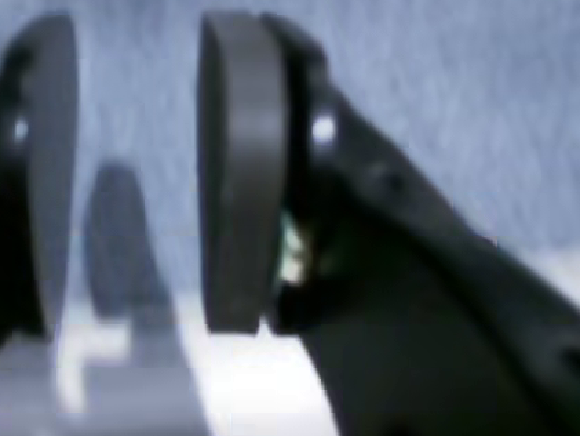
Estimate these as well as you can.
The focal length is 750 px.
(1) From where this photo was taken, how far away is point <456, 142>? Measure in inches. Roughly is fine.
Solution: 9 inches
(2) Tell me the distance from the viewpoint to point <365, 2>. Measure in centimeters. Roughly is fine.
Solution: 24 centimeters
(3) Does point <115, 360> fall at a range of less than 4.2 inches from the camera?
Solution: no
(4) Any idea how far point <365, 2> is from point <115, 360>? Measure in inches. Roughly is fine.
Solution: 5 inches
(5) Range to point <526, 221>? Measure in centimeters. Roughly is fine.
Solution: 23 centimeters
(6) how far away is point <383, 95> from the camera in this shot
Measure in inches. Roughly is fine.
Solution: 9 inches
